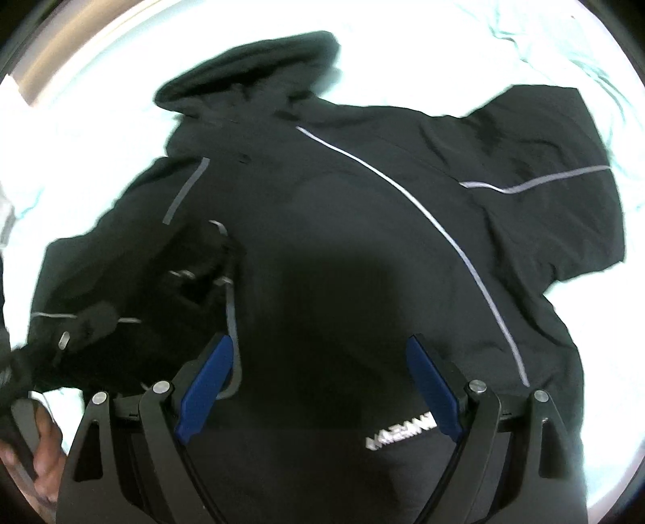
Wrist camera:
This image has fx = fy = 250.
Prompt: Say the depth of the point at 258,389. I need it in m. Round it.
Response: 0.17

Prompt: what is distance of the white logo seen at 399,435 to the camera
I need it in m. Round it.
Response: 0.15

Prompt: Between the point at 339,150 and the white logo seen at 399,435, how far is it? I need it in m. Round it.
Response: 0.27

Prompt: What depth does the camera see the point at 339,150 at? I need it in m. Round it.
Response: 0.25

Prompt: Next: the point at 170,141 or the point at 323,454, which is closer to the camera?
Response: point at 323,454

Prompt: Does the point at 487,192 appear closer to the camera than the point at 184,387 in this picture?
Response: Nope

